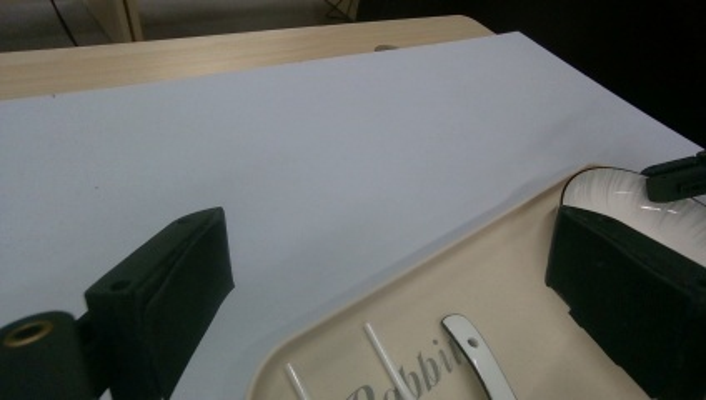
Query: If I'm looking through this camera, how far away is the tray at (500, 275)? In cm, please. Roughly is fine. Just the number.
Result: 24
Query: I'm wondering how far the tray at (500, 275) is from point (288, 382). In cm, please. Roughly is fine. Just the number.
Result: 15
Query: How far away does the spoon handle at (475, 350) sit from the point where this was shot? In cm, please. Roughly is fine. Just the number.
Result: 19
Query: Looking at this photo, would you say point (382, 315) is nearer to the camera than point (440, 210)? (yes/no)
Result: Yes.
Query: Determine whether point (288, 382) is positioned at a distance of less than 10 centimetres from the camera. (yes/no)
Result: No.
Query: how about point (417, 67), is it farther than 30 centimetres from the camera
(yes/no)
Result: Yes.
Query: What distance is point (245, 89) from the camera at? In cm, please. Roughly is fine. Just the number.
Result: 32
Query: How far into the scene is point (661, 195), counting from the camera? In cm, please. Roughly is fine. Just the number.
Result: 29
